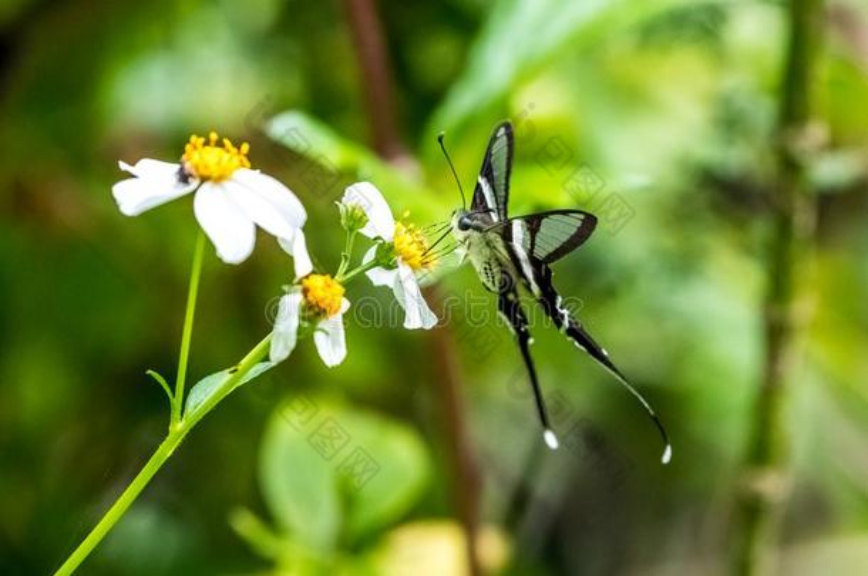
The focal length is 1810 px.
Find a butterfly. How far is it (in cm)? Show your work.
Pixel: (527, 263)
Edges: (441, 135), (663, 462)
Apparent span = sqrt((663 - 441)**2 + (462 - 135)**2) = 395 px
Actual span ~ 5.1 cm
Distance from the camera = focal length * actual span / apparent span = 1810 * 5.1 / 395 = 23.4 cm
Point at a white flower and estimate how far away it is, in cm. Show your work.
Pixel: (219, 198)
Edges: (120, 162), (303, 233)
Apparent span = sqrt((303 - 120)**2 + (233 - 162)**2) = 196 px
Actual span ~ 2.3 cm
Distance from the camera = focal length * actual span / apparent span = 1810 * 2.3 / 196 = 21.2 cm
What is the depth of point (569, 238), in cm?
22.5
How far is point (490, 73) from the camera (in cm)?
30.2
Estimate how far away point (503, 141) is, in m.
0.234
